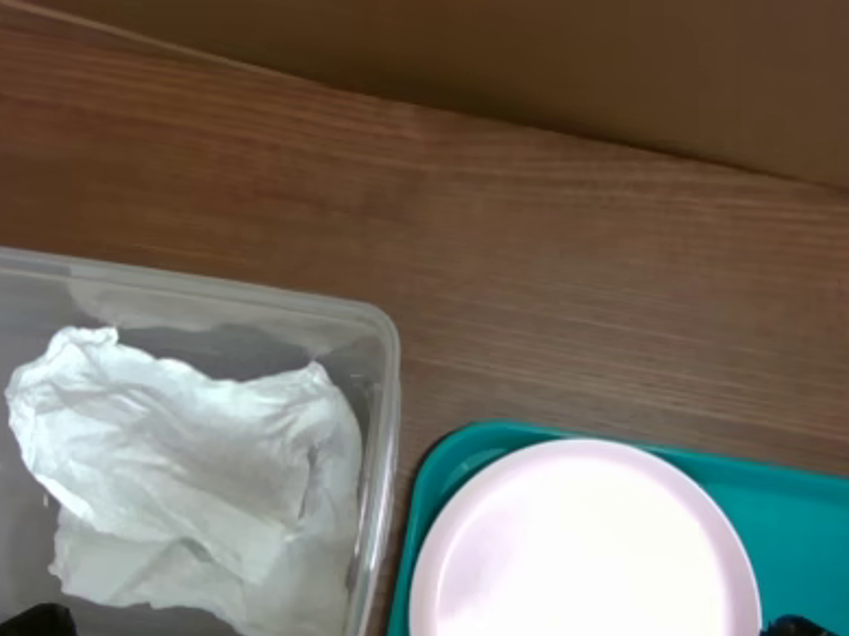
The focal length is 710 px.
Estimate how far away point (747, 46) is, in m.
0.344
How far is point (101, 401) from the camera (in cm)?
36.1
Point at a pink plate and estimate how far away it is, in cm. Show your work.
Location: (586, 591)
Edges: (410, 612), (758, 612)
Apparent size = 758 - 410 = 348 px
Real size ≈ 18.8 cm
Distance = focal length * real size / apparent size = 710 * 18.8 / 348 = 38.4 cm
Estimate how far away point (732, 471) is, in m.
0.402
